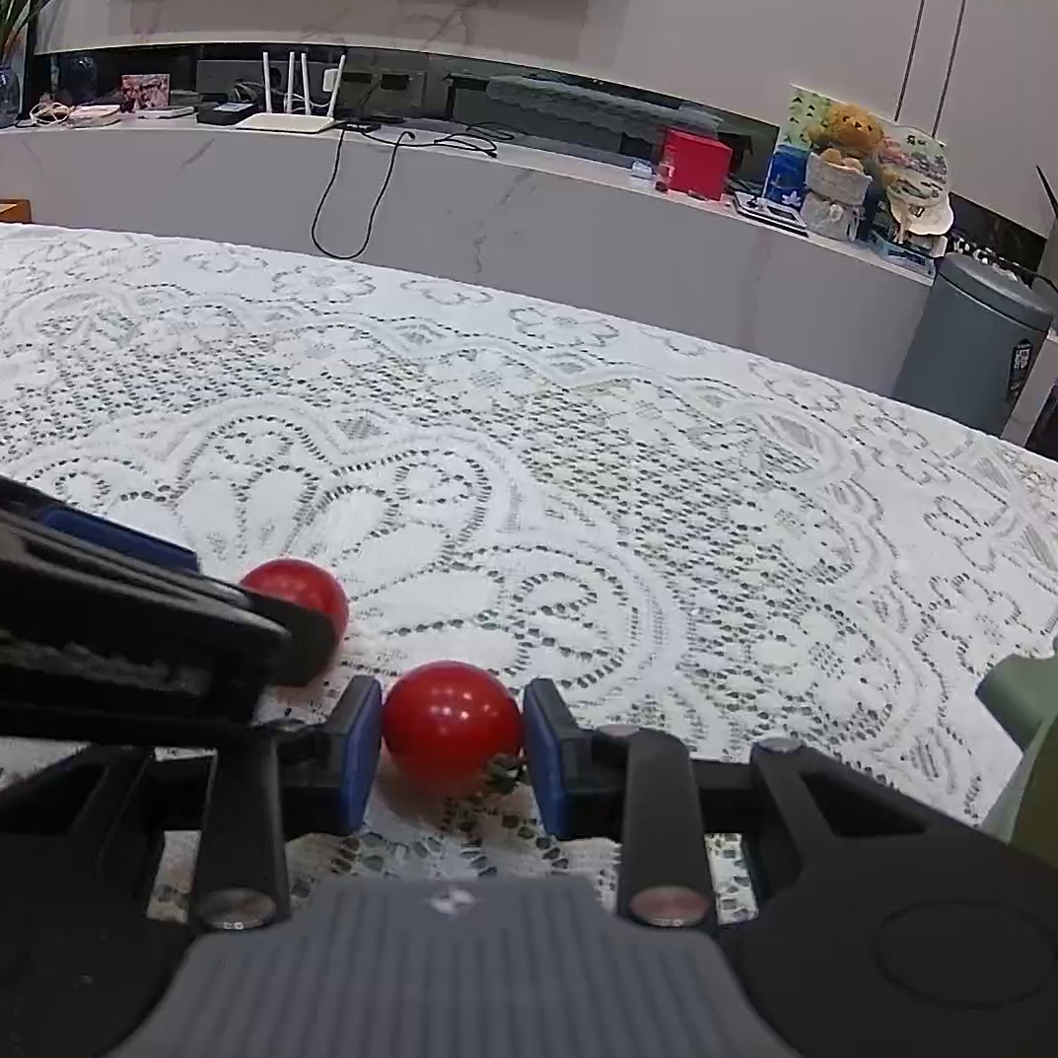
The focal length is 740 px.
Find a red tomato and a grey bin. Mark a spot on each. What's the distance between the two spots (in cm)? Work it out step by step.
Red tomato: pixel (452, 717), depth ~ 13.5 cm
Grey bin: pixel (983, 325), depth ~ 102.7 cm
Offset across the image ~ 101.1 cm
Depth offset = 102.7 - 13.5 = 89.2 cm
Distance = sqrt(offset across the image**2 + depth offset**2) = sqrt(101.1**2 + 89.2**2) = 134.8 cm
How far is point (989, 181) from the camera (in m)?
1.250
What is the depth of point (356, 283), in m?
0.415
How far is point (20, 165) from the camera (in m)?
1.492
